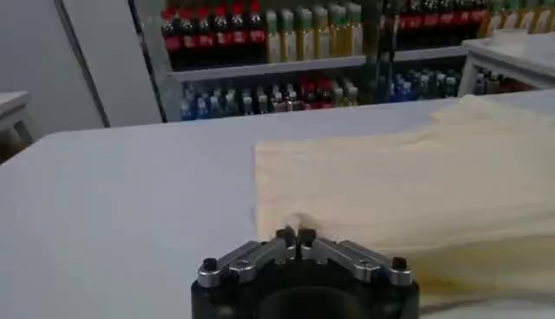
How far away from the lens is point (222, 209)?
343 mm

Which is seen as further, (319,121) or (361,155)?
(319,121)

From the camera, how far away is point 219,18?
1.17 m

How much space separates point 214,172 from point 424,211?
0.28 metres

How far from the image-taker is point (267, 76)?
4.795 feet

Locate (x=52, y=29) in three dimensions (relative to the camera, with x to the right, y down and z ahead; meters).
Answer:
(-1.294, -0.764, 1.628)

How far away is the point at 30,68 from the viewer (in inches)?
67.44

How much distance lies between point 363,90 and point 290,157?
1.05 m

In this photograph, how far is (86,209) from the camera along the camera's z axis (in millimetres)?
360

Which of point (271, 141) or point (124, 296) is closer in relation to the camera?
point (124, 296)

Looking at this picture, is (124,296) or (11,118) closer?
(124,296)

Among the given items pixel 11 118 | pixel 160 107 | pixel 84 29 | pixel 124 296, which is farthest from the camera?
pixel 84 29

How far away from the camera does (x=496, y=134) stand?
1.474ft

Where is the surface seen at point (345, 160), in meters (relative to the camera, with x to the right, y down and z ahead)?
(0.098, -0.003, 0.418)

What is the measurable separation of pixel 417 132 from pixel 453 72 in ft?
3.88

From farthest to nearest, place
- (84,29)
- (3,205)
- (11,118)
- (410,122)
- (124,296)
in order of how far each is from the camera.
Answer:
(84,29) > (11,118) > (410,122) > (3,205) > (124,296)

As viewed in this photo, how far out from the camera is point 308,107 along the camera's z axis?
1350mm

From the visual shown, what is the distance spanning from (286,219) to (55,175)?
0.37 metres

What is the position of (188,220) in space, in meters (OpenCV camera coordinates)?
(-0.104, 0.066, 0.330)

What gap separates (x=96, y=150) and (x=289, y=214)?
0.38 m

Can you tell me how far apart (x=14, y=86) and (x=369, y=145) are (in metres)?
2.24

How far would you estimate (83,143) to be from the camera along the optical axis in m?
0.52

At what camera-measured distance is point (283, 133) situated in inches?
19.83
